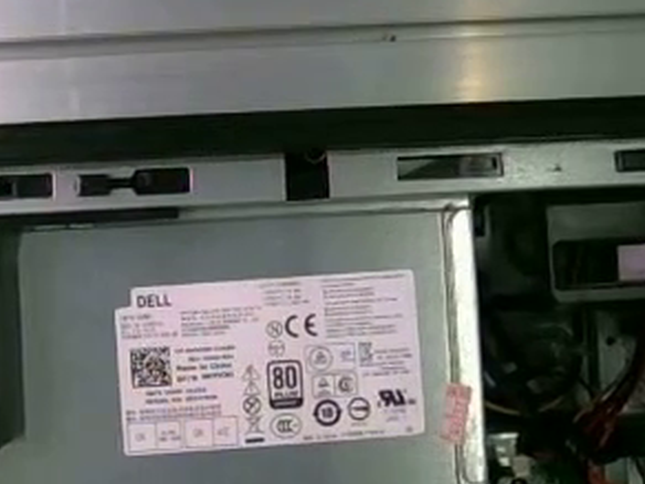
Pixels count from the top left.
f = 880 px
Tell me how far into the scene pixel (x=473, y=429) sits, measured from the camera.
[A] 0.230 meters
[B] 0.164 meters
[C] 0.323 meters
A

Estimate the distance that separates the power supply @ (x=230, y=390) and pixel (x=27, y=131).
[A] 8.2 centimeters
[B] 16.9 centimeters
A

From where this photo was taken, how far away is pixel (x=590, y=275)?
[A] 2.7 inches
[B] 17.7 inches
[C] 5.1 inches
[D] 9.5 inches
D

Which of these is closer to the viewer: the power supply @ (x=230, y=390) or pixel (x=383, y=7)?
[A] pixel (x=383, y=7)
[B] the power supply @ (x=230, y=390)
B

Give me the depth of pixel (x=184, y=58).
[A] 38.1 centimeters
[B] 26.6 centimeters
A

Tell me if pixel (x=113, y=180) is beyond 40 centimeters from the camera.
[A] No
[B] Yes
A

